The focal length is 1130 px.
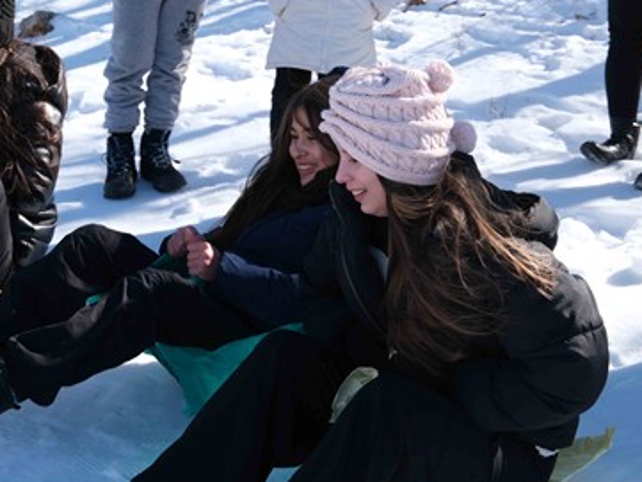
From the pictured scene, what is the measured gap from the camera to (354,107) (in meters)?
2.62

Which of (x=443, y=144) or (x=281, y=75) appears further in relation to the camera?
(x=281, y=75)

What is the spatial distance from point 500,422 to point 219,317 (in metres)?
0.98

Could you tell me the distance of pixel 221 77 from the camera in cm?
666

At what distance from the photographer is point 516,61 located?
6558 millimetres

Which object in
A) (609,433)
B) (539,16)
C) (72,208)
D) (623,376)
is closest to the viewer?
(609,433)

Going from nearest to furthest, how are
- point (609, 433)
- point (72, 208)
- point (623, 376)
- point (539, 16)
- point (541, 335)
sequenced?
point (541, 335) < point (609, 433) < point (623, 376) < point (72, 208) < point (539, 16)

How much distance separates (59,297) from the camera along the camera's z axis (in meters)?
3.24

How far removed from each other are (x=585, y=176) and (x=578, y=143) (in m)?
0.46

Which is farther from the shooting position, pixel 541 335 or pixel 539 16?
pixel 539 16

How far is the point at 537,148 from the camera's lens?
546 centimetres

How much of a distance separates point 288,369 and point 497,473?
0.53 metres

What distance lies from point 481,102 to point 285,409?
145 inches

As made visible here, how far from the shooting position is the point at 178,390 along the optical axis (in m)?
3.54

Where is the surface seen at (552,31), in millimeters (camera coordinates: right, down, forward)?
(1397, -1272, 6933)

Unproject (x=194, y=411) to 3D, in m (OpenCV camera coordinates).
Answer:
(-0.37, 0.50, 3.33)

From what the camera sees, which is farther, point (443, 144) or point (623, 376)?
point (623, 376)

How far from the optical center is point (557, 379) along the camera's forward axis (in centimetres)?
248

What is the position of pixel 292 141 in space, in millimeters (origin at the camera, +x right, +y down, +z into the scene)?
(-84, -295, 3357)

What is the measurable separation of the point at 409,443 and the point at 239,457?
401 mm

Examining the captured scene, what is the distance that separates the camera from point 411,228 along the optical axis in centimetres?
258

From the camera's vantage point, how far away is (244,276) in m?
3.20

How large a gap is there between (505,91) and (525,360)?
152 inches
